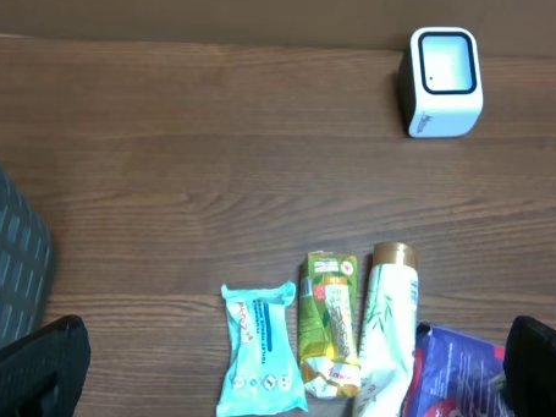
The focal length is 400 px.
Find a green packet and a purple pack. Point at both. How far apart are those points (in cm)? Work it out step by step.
Green packet: pixel (330, 270), depth ≈ 39.9 cm
Purple pack: pixel (452, 391), depth ≈ 34.9 cm
Difference across the image ≈ 14.3 cm
Depth difference = 39.9 − 34.9 = 5.0 cm
Distance = √(difference across the image² + depth difference²) = √(14.3² + 5.0²) = 15.1 cm
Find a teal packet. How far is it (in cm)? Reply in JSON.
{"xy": [262, 391], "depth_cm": 36.6}
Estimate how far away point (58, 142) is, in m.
0.496
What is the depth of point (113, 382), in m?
0.384
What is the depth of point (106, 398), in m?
0.378
